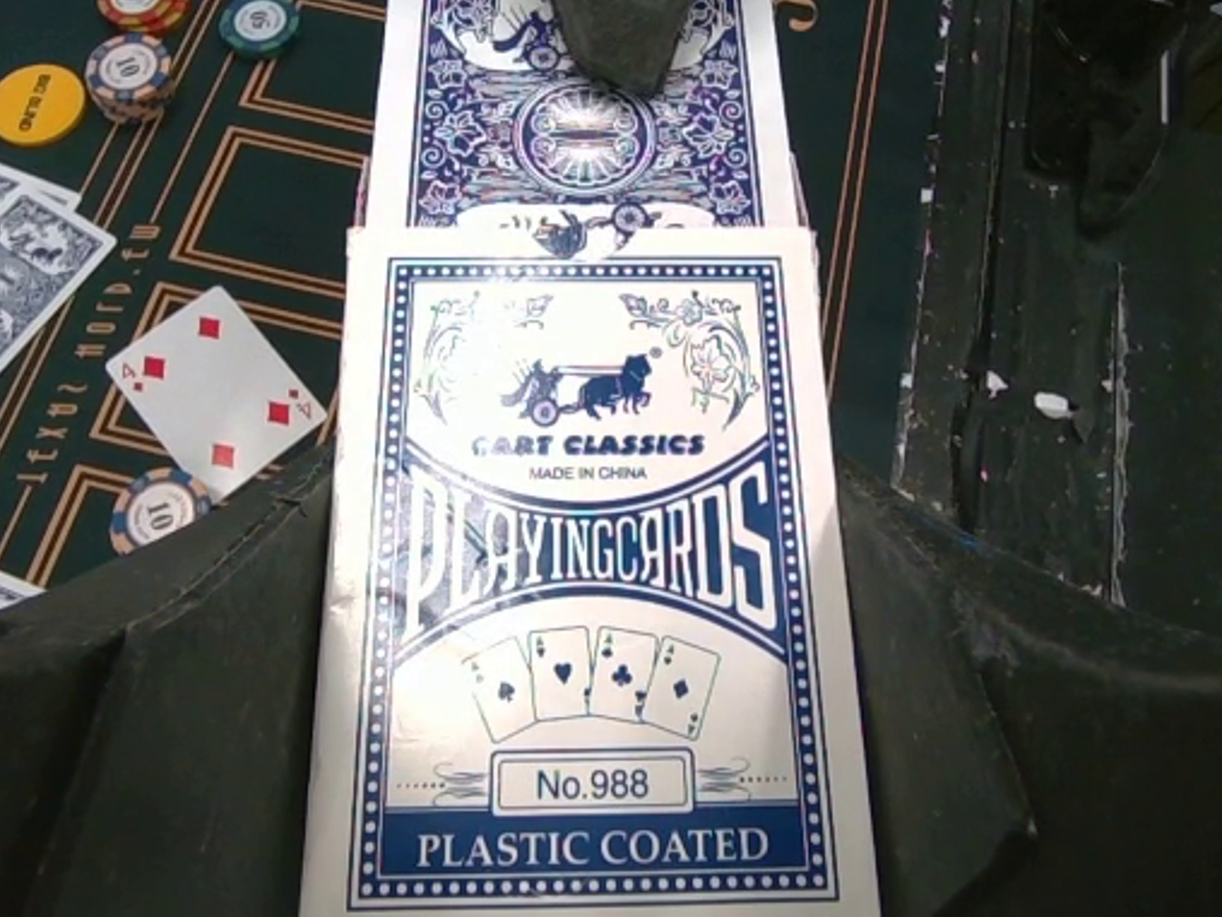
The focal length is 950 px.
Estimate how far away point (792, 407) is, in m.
0.127
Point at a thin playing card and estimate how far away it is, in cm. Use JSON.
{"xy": [200, 376], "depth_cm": 42.9}
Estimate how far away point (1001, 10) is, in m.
0.539
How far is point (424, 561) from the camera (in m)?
0.118
